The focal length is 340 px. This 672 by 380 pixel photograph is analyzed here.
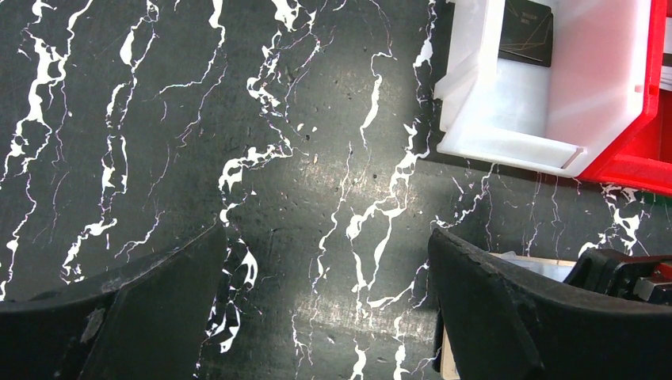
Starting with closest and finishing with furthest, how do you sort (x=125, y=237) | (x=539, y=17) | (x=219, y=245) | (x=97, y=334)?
1. (x=97, y=334)
2. (x=219, y=245)
3. (x=125, y=237)
4. (x=539, y=17)

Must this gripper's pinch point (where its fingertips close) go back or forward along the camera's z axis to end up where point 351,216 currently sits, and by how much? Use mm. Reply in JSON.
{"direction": "forward", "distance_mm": 130}

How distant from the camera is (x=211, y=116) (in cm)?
27.0

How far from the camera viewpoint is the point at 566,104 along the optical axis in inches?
11.28

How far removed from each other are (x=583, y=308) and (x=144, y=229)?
27.0 cm

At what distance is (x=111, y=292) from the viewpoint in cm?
7.6

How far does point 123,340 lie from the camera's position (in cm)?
7.7

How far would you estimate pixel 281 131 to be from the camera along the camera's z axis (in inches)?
10.88

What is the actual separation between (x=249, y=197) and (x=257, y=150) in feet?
0.126

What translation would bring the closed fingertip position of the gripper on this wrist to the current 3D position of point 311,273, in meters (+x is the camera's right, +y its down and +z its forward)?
(-0.012, 0.046, 0.123)

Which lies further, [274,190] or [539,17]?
[539,17]

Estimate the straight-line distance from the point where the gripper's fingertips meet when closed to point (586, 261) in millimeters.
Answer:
130

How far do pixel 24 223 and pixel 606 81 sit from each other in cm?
44.1

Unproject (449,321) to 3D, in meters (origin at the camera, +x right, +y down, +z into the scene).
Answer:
(0.043, 0.046, 0.123)

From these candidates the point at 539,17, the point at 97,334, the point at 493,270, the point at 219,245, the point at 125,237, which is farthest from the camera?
the point at 539,17

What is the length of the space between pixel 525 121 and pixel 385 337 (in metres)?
0.225

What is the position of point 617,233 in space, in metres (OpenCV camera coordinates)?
(0.266, 0.037, 0.313)

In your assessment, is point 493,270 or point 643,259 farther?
point 643,259

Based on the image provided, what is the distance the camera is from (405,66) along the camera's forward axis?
0.295 m

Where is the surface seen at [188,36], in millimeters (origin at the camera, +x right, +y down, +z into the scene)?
(-113, -126, 271)

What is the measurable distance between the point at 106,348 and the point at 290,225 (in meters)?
0.202

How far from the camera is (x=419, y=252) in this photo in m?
0.285

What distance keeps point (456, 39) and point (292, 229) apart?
0.688 feet

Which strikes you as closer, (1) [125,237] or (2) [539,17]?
(1) [125,237]

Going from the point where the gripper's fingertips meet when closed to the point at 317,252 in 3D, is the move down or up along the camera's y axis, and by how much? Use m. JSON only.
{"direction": "down", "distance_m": 0.029}

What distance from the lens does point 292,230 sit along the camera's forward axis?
272mm

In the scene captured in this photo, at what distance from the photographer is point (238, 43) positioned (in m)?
0.276
